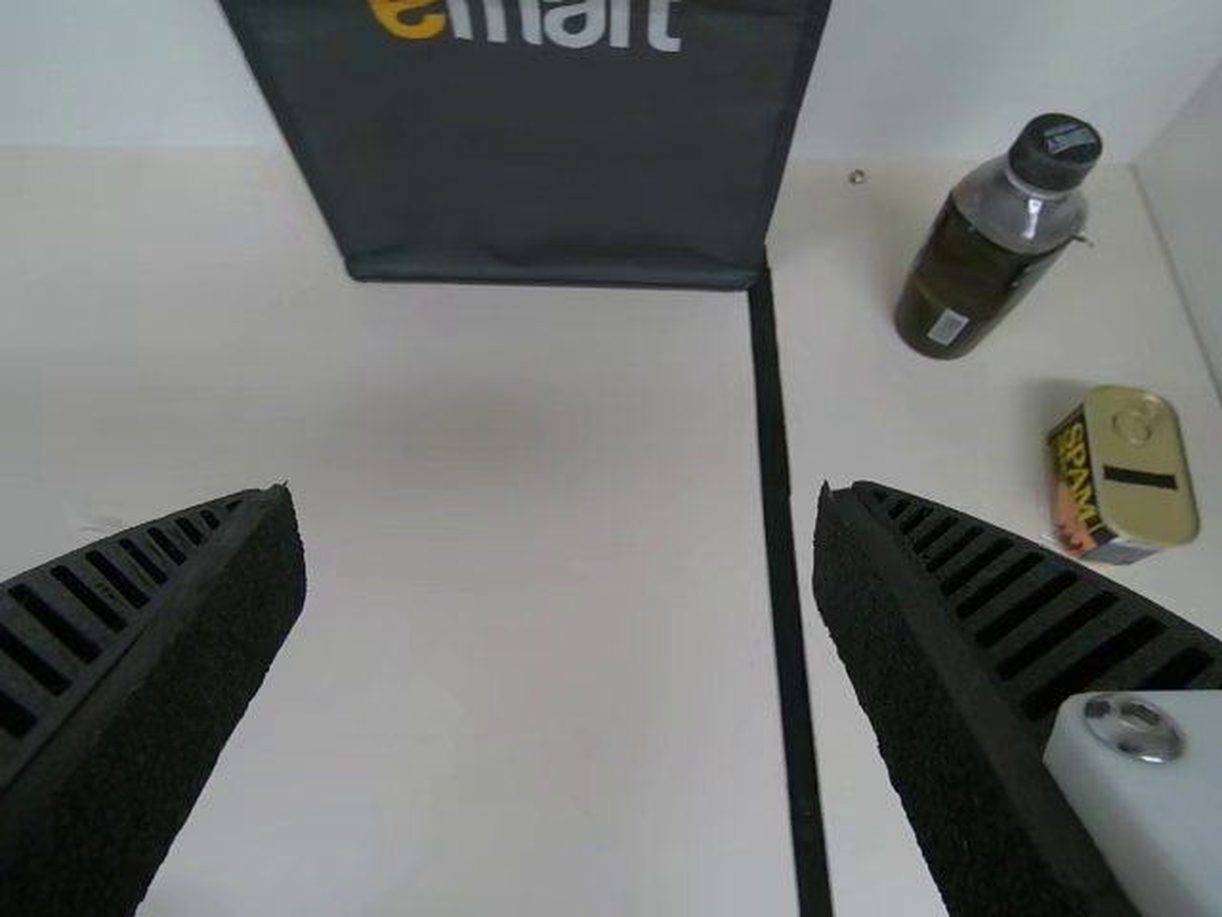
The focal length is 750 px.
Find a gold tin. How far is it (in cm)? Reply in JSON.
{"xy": [1121, 486], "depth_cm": 42.5}
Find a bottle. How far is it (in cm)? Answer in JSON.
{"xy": [1007, 220], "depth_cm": 40.6}
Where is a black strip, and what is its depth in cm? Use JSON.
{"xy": [770, 402], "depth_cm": 50.1}
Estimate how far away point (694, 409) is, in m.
0.498
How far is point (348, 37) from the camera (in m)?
0.374
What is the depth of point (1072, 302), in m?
0.538
